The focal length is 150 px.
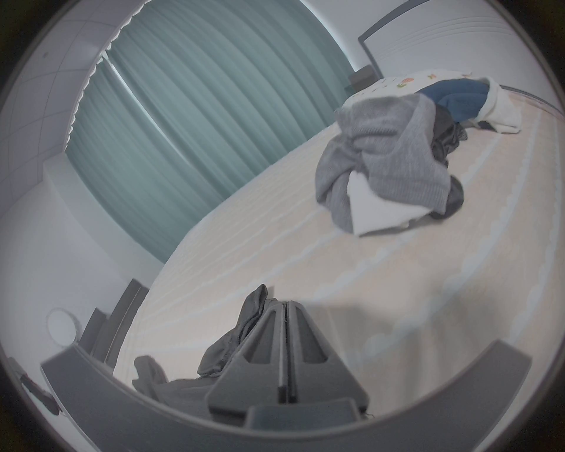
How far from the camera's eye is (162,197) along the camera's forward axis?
142.1 cm

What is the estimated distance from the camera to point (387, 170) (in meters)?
0.123

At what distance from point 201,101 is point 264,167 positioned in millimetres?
803

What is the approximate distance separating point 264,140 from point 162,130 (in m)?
0.978

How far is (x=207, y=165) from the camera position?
1.276 meters

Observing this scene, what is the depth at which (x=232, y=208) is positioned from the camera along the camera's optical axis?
31.01 inches

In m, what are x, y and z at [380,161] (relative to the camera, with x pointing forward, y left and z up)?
(0.128, -0.098, 0.063)

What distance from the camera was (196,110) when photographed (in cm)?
98.8

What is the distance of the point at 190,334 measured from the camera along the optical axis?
0.794 ft

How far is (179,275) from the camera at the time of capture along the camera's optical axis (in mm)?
550

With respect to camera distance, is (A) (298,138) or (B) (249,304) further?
(A) (298,138)

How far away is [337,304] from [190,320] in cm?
32.3

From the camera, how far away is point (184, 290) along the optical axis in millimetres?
411

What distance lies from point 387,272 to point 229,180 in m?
1.460

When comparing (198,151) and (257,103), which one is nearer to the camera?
(257,103)

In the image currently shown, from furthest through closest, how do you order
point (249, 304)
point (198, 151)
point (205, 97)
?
1. point (198, 151)
2. point (205, 97)
3. point (249, 304)

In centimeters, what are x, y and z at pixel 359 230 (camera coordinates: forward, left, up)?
(17.3, -9.4, -0.6)

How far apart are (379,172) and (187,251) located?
89.1 cm

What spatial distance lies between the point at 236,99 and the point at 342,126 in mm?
1252

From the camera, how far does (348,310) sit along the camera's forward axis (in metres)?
0.133

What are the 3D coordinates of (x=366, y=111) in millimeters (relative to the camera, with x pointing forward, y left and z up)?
(160, -115, 154)

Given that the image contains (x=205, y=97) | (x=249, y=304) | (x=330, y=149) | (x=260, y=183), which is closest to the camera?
(x=249, y=304)

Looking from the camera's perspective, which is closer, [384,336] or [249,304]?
[384,336]
